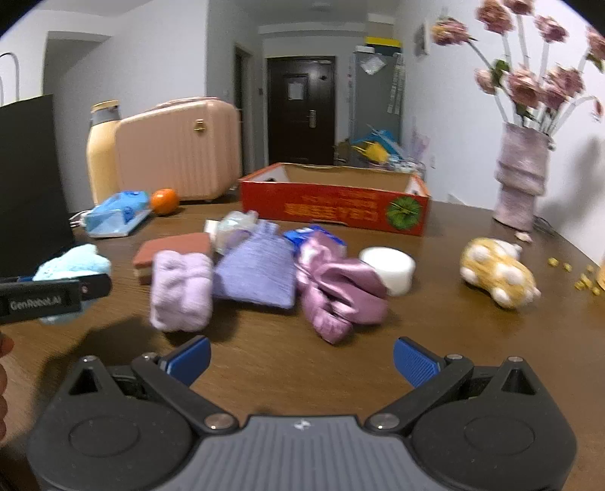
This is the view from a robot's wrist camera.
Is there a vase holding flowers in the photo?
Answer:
Yes, on the right
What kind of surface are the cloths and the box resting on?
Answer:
A brown tabletop
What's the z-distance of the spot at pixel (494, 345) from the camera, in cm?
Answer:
22.1 cm
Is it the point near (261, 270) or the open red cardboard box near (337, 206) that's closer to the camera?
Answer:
The point near (261, 270)
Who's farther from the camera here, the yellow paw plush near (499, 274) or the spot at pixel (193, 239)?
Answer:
The spot at pixel (193, 239)
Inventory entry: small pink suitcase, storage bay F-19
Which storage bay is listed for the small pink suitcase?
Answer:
F-19
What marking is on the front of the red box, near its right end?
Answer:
There is a round green design near the right end of the box's front.
